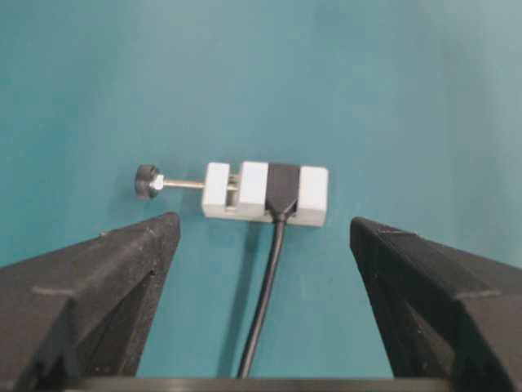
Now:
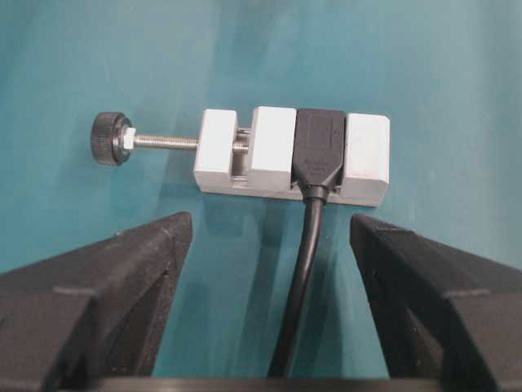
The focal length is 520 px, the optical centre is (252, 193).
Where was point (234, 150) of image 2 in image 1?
[228, 190]
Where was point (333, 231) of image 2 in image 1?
[293, 243]
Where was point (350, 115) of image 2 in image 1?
[302, 167]
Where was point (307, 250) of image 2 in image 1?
[273, 253]
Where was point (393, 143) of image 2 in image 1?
[333, 185]
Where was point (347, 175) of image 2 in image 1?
[299, 206]
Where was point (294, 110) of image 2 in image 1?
[266, 164]
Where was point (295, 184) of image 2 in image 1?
[267, 211]
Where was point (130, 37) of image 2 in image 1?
[155, 111]
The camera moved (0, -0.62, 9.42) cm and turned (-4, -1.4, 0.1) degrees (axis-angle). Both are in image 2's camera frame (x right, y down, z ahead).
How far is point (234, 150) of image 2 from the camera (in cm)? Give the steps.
In image 1: (228, 190)
Lens distortion: small
Without the rotation = (228, 190) rotated by (4, 1.4, -0.1) degrees = (241, 154)
Parallax in x = 241 − 234 = 7 px, too small to triangulate
Depth ≈ 17.5 cm
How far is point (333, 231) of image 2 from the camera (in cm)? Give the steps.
In image 1: (293, 243)
Lens distortion: small
Without the rotation = (293, 243) rotated by (4, 1.4, -0.1) degrees = (306, 207)
Parallax in x = 306 − 333 = -27 px
Pixels from centre = 306 − 252 = 54 px
Depth = (focal length × move right − pixels from centre × move ahead) / parallax = (520 × 0 − 54 × 9.42) / (-27) = (0 − 508.68) / (-27) = -508.68 / (-27) = 18.8 cm
